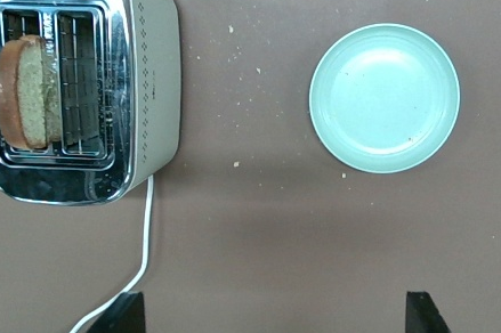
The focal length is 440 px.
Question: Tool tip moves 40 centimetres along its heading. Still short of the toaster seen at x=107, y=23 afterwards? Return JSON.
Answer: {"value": false}

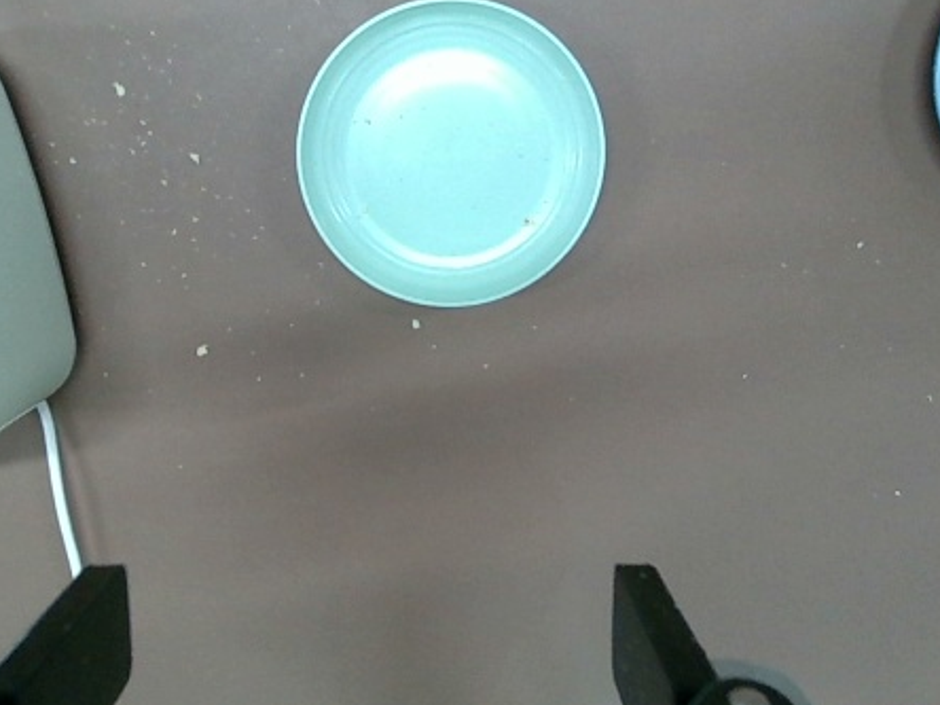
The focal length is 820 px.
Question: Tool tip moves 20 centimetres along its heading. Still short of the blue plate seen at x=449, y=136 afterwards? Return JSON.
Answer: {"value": true}

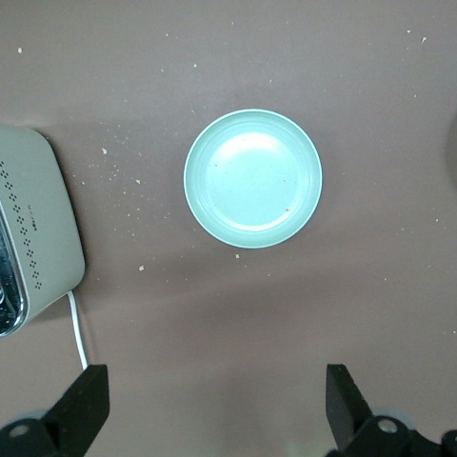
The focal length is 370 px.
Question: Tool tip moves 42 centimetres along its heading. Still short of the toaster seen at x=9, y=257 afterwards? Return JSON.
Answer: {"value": false}

